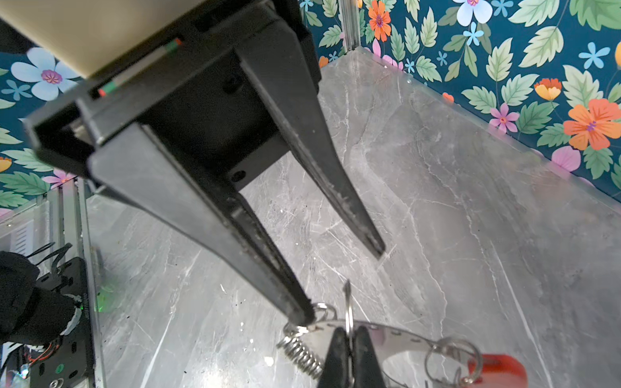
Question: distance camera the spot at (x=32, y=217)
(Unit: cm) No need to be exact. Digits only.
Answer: 62

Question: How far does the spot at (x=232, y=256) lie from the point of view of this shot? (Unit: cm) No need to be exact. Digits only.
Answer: 9

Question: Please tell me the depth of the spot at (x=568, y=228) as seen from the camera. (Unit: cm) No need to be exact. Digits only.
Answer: 34

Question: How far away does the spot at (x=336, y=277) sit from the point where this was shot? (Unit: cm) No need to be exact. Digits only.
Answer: 40

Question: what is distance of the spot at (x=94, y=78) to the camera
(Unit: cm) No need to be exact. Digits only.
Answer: 10

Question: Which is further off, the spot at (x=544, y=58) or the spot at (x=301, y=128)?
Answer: spot at (x=544, y=58)

